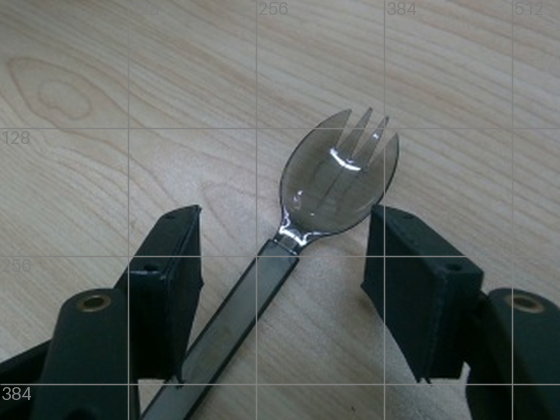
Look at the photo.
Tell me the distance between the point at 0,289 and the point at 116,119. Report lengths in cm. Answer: ~7.0 centimetres.
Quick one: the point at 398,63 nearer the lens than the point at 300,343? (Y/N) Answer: N.
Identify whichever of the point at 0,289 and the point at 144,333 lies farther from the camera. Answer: The point at 0,289.
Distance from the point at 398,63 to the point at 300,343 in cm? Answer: ~10.7 centimetres.
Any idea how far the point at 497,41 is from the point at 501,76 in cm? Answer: ~1.6 centimetres.
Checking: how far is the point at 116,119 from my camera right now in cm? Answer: ~13.7 centimetres.
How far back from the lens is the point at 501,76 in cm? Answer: ~14.4 centimetres.
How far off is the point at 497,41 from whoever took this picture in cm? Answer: ~14.9 centimetres.
